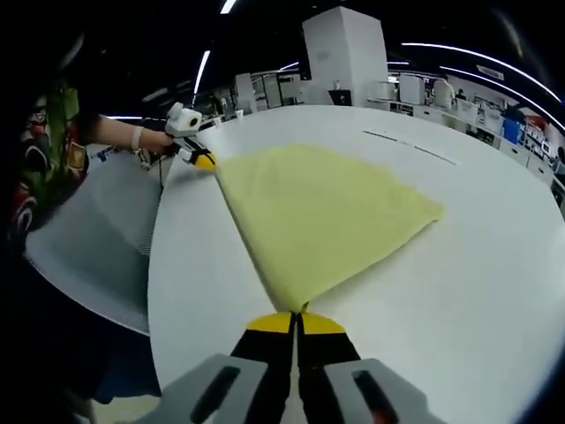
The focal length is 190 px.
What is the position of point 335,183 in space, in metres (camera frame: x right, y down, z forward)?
(0.055, -0.054, 0.237)

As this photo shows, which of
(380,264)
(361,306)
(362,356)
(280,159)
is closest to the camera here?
(362,356)

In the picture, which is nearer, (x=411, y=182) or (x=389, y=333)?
(x=389, y=333)

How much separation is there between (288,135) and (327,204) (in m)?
0.403

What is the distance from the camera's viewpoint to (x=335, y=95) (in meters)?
2.177

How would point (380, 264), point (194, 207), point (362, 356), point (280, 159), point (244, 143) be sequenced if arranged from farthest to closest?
1. point (244, 143)
2. point (280, 159)
3. point (194, 207)
4. point (380, 264)
5. point (362, 356)

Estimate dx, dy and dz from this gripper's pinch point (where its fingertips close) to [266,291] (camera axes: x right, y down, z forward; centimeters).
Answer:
(-3.2, -0.3, 1.1)

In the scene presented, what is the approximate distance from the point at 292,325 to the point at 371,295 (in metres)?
0.065

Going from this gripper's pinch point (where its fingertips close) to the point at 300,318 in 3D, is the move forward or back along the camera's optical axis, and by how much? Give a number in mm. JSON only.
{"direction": "back", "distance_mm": 30}

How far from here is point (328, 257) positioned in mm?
145

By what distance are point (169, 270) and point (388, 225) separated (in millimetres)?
232

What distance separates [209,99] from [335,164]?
636.0cm

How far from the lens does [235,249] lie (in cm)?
18.0

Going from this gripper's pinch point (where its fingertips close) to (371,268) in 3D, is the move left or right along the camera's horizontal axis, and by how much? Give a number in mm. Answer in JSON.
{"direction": "right", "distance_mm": 51}

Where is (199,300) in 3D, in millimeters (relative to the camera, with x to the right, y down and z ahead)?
(-80, 66, 137)

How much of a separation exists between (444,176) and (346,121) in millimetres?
491

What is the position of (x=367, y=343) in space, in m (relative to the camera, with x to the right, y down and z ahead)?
(0.048, 0.076, 0.095)

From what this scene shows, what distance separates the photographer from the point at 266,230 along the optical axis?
0.612 feet

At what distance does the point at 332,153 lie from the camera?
0.339 metres

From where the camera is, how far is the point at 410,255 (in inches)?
5.49

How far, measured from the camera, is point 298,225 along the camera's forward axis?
0.596ft

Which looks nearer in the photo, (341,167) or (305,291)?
(305,291)

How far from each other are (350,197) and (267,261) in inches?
4.66

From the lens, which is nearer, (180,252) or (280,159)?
(180,252)

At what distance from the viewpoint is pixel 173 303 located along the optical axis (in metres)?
0.135

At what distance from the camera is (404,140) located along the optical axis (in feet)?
1.306

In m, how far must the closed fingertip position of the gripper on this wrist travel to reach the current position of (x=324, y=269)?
0.026
